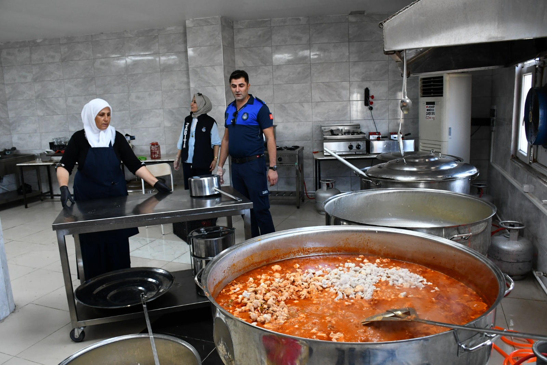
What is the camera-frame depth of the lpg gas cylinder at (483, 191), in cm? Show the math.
Edges: (470, 190), (493, 198)
Physical span across the view ≈ 27.9 cm
Apparent span = √((493 - 470)² + (198 - 190)²) = 24 px
Focal length ≈ 410 px
Depth = focal length × physical span / apparent span = 410 × 27.9 / 24 = 476.6 cm
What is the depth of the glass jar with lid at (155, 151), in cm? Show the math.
Edges: (154, 141), (155, 158)
Physical span across the view ≈ 26.6 cm
Apparent span = √((155 - 154)² + (158 - 141)²) = 17 px
Depth = focal length × physical span / apparent span = 410 × 26.6 / 17 = 641.5 cm
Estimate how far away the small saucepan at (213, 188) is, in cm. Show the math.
Edges: (190, 194), (241, 199)
Physical span across the view ≈ 36.3 cm
Apparent span = √((241 - 190)² + (199 - 194)²) = 51 px
Depth = focal length × physical span / apparent span = 410 × 36.3 / 51 = 291.8 cm
